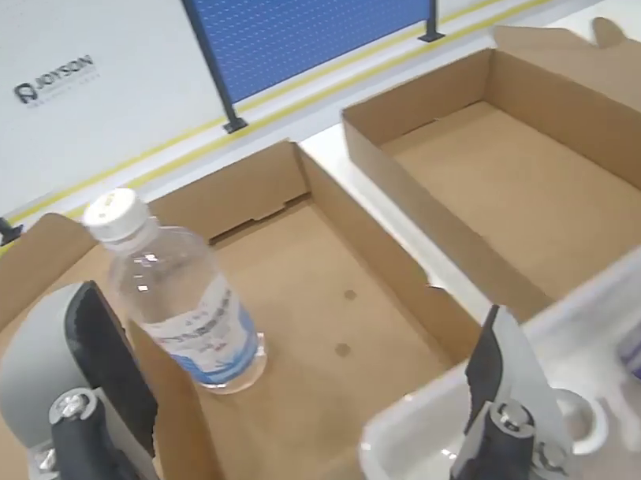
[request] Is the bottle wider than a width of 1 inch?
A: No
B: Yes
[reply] B
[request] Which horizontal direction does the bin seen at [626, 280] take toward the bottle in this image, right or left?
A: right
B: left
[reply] B
